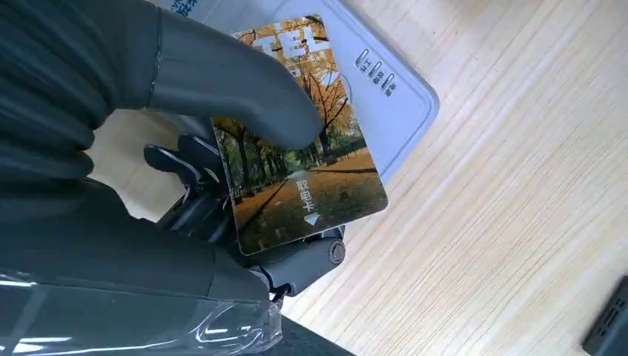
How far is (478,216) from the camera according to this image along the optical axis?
199 millimetres

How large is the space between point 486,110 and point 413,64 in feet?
0.17

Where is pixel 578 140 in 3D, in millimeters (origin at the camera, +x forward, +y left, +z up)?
(196, -164, 25)

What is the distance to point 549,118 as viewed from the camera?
0.615ft

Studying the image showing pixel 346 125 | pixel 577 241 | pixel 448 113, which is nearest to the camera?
pixel 346 125

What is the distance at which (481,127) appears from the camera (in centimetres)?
18.0

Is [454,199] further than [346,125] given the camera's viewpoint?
Yes

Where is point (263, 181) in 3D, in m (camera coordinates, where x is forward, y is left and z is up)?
(0.124, 0.020, 0.000)

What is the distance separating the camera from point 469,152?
0.18 m

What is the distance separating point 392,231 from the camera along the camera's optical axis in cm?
19.0

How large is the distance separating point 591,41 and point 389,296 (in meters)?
0.19

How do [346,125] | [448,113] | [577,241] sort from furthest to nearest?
[577,241] → [448,113] → [346,125]

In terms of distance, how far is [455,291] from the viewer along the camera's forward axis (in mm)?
214

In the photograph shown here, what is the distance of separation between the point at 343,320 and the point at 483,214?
11.0 cm

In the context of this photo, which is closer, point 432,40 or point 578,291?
point 432,40

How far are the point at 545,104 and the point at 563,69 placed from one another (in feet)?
0.07

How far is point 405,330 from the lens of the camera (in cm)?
21.7

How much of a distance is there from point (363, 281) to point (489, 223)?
88mm

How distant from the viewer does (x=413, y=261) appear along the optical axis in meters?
0.20

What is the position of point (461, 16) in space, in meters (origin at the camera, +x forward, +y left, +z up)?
(0.160, -0.074, 0.082)

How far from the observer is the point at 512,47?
170 mm
